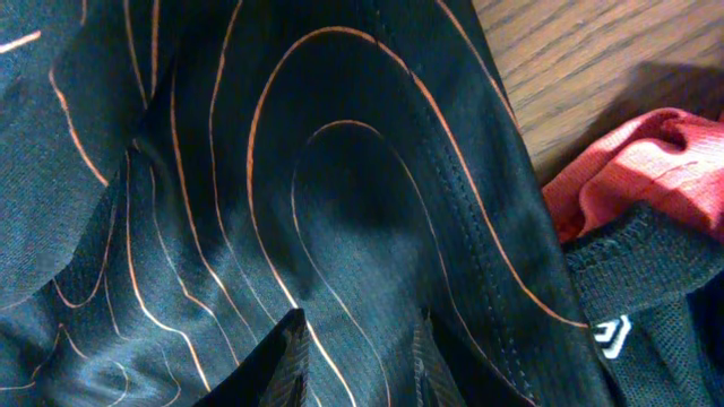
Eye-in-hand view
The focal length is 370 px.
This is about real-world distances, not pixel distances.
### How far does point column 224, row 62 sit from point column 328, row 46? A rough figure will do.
3 centimetres

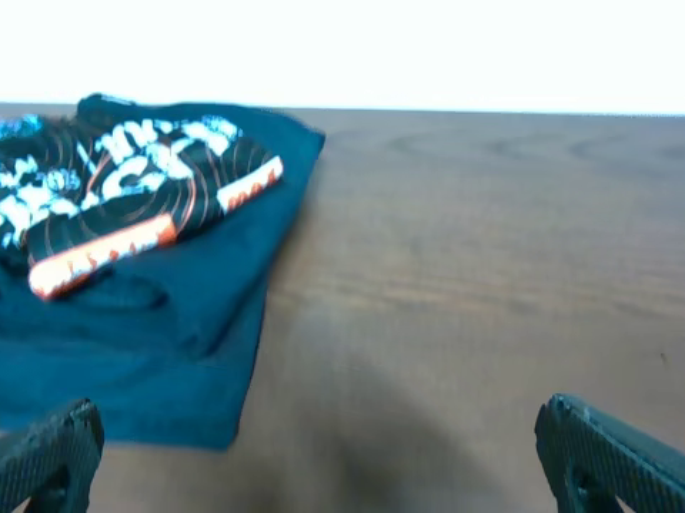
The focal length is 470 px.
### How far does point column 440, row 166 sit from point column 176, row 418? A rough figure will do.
37 centimetres

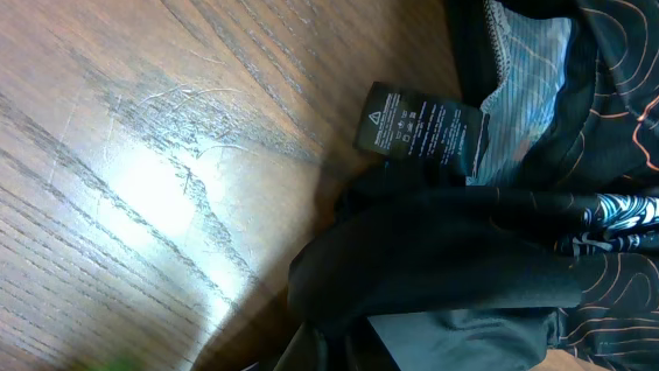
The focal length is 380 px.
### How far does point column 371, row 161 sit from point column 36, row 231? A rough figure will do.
15 centimetres

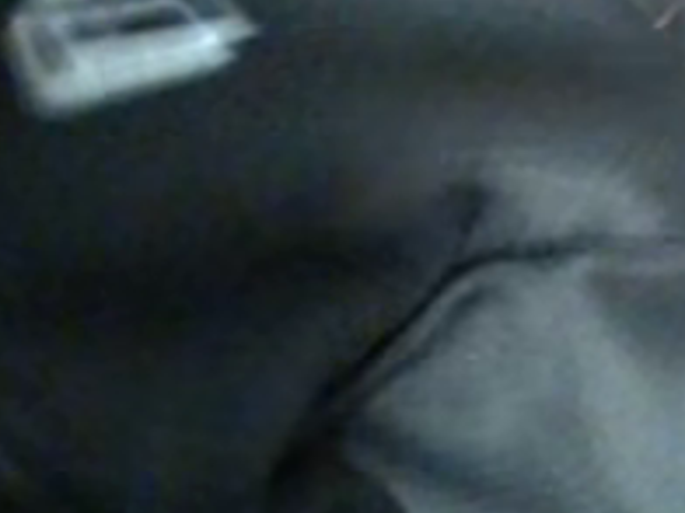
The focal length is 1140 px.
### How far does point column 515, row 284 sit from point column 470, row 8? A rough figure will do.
3 centimetres

